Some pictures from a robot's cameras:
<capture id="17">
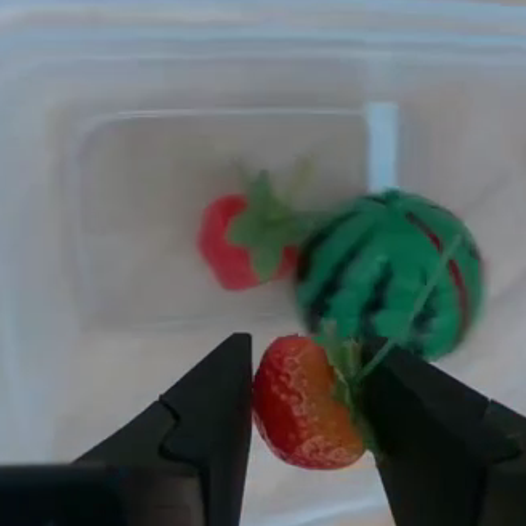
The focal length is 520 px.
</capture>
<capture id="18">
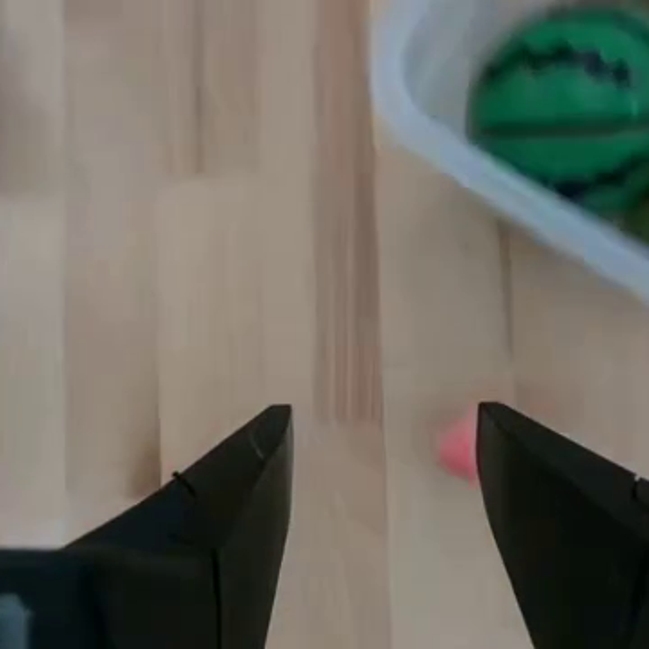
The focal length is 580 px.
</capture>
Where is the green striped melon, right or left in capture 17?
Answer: right
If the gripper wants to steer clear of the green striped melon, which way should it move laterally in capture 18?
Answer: left
